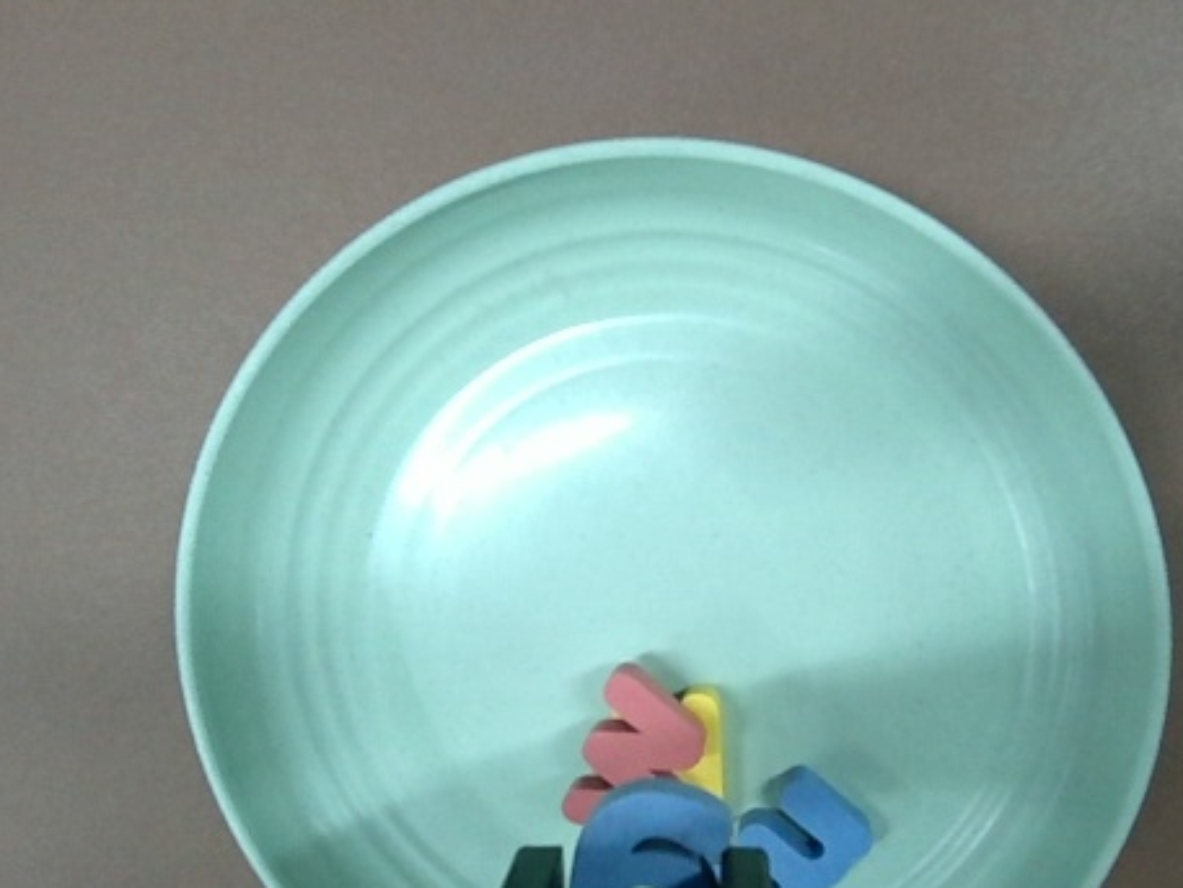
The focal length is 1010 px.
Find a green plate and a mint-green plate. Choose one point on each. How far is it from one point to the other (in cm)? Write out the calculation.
Green plate: pixel (332, 392), depth ~ 21.0 cm
Mint-green plate: pixel (671, 609), depth ~ 22.2 cm
Difference across the image ~ 8.5 cm
Depth difference = 22.2 - 21.0 = 1.2 cm
Distance = sqrt(difference across the image**2 + depth difference**2) = sqrt(8.5**2 + 1.2**2) = 8.6 cm
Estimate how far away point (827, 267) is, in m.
0.196
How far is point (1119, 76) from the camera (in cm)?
19.7
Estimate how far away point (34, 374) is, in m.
0.226
